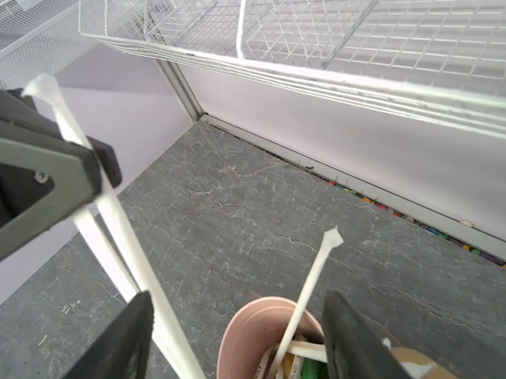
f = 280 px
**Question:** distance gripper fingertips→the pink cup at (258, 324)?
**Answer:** 19.3 cm

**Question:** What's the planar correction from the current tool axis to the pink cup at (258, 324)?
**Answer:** 2.2 cm to the right, then 16.4 cm down

